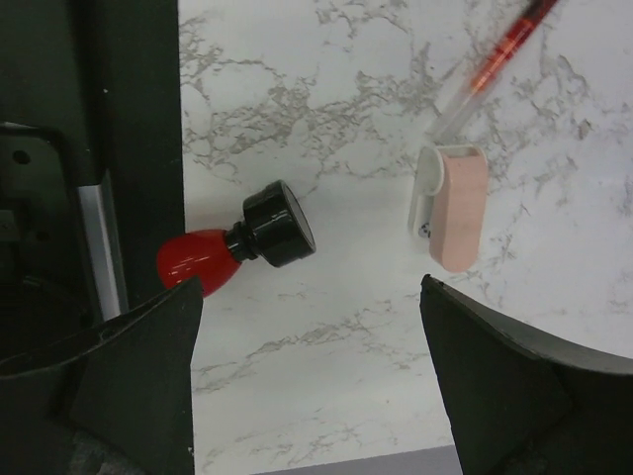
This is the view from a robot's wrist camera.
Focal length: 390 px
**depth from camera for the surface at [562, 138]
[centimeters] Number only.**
22.9

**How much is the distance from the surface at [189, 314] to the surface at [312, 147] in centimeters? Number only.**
10.7

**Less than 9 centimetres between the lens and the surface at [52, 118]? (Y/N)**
N

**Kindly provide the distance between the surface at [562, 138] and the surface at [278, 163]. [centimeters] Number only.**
17.1

